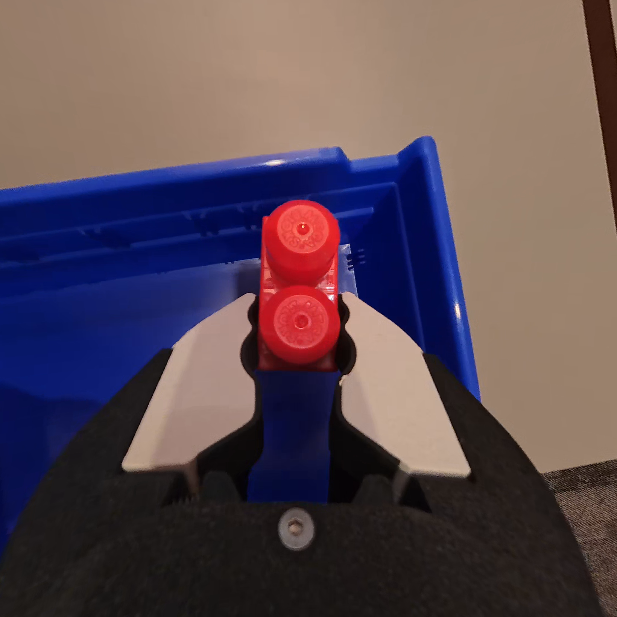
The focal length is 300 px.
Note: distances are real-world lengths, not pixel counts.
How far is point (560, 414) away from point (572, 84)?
0.785 ft

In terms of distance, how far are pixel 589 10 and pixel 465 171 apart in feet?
0.484

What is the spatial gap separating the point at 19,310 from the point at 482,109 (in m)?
0.350

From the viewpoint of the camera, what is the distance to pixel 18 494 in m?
0.193

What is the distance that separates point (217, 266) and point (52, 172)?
128mm

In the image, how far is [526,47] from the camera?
22.9 centimetres

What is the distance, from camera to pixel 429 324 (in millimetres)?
132

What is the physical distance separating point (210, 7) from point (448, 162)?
0.197 m

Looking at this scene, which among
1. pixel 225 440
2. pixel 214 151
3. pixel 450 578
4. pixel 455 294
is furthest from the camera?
pixel 214 151

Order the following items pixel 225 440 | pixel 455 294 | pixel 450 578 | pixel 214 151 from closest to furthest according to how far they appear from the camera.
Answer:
pixel 450 578, pixel 225 440, pixel 455 294, pixel 214 151

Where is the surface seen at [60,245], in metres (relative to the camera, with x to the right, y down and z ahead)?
(-0.119, -0.030, 0.142)

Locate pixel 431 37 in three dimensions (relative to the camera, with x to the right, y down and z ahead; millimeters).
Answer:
(86, -192, 225)

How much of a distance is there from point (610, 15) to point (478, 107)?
11.8 cm

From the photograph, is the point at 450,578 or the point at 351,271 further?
the point at 351,271

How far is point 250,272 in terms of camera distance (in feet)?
0.687

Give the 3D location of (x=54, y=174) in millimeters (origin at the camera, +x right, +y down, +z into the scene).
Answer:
(-173, -90, 204)

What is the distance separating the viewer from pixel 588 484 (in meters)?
1.003

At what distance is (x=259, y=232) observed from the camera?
168mm

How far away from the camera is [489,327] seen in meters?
0.223

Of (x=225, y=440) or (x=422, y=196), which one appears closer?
(x=225, y=440)

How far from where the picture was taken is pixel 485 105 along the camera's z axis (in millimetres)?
227

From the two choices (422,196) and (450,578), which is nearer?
(450,578)

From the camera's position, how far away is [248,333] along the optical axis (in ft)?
0.325
